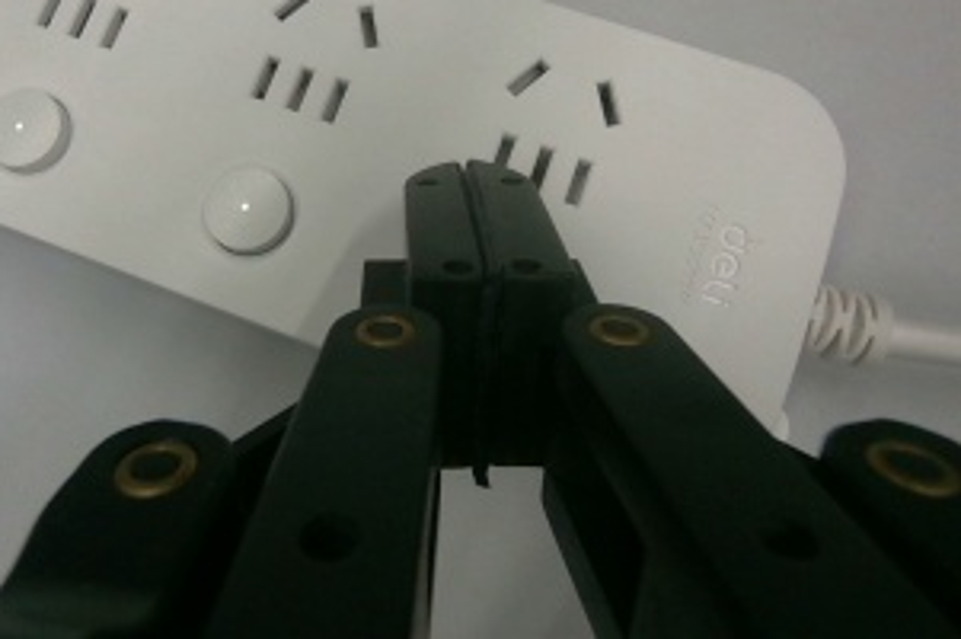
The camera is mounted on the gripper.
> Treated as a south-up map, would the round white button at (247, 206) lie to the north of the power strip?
Yes
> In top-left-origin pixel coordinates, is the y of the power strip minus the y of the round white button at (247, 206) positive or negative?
Negative
